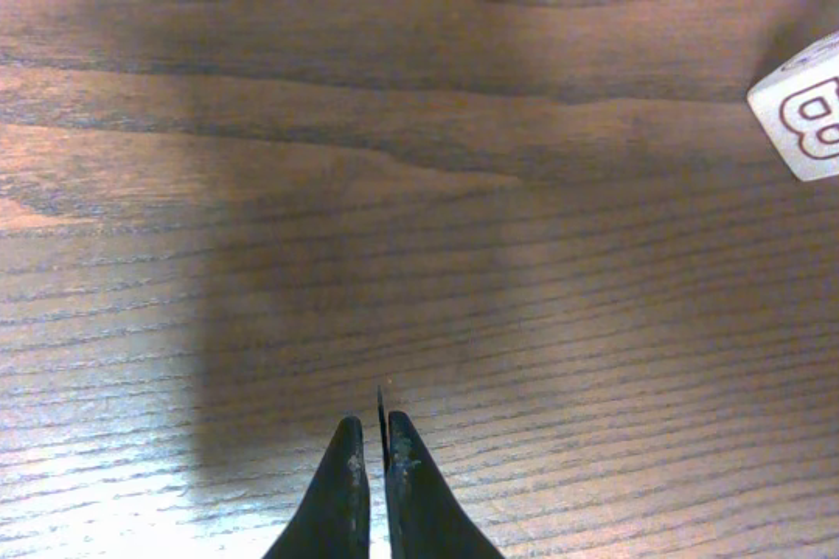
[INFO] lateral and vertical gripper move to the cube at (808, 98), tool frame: 11.0 cm right, 6.0 cm up
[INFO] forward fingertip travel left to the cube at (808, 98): 6.0 cm
